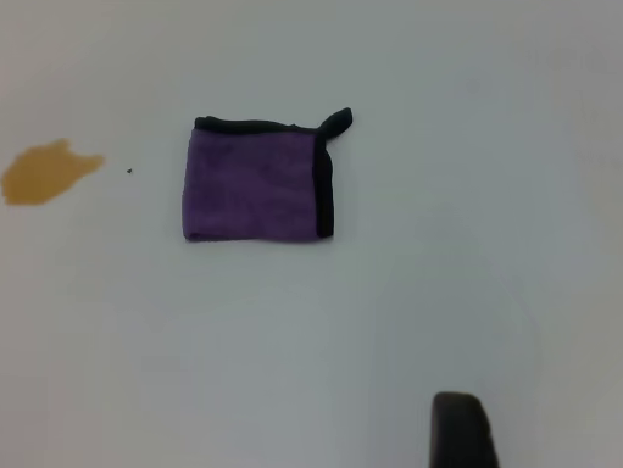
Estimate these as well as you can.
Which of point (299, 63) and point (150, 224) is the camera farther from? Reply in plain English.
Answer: Point (299, 63) is more distant.
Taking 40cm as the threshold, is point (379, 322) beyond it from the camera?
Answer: Yep
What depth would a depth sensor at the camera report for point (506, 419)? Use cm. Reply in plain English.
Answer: About 47.6cm.
